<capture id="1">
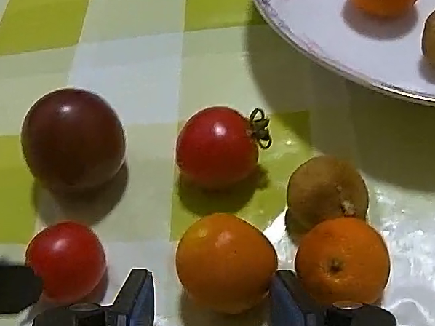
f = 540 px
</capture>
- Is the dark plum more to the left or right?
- left
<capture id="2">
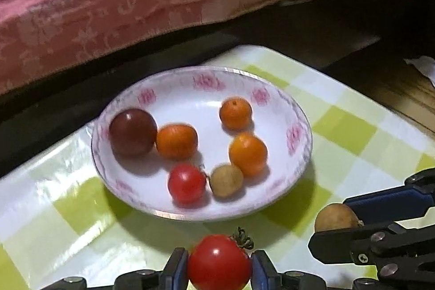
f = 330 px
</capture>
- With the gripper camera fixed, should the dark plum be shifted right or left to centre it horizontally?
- right
